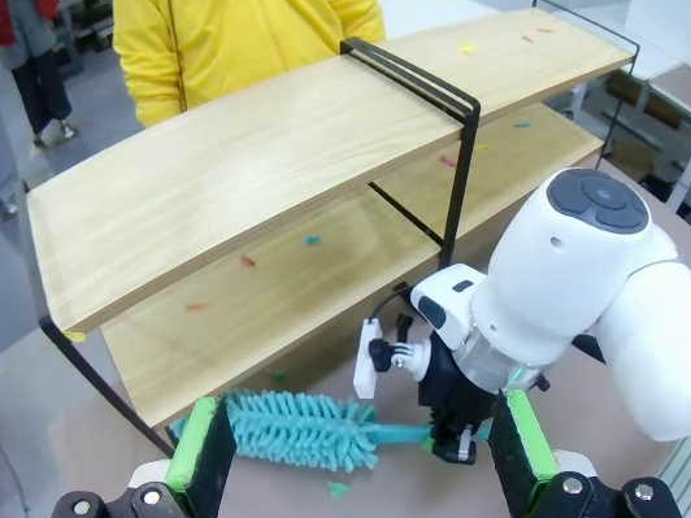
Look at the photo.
Kindly provide the distance between the teal fluffy duster at (295, 427) and the shelves at (264, 157).
Answer: around 0.295 metres
Kindly provide the distance between point (266, 16) and point (355, 296).
Answer: around 0.431 metres
Kindly provide the distance between point (64, 49) and point (253, 155).
Answer: around 3.627 metres
